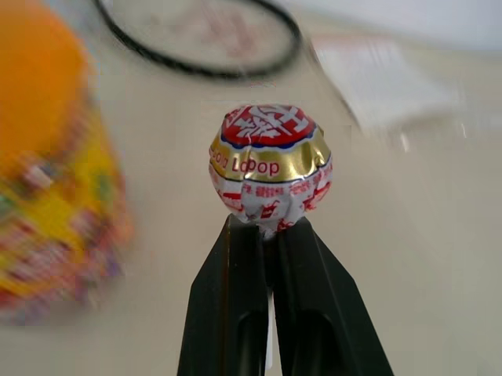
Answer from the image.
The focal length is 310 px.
width of the pinkish-white lollipop in scene: 30 mm.
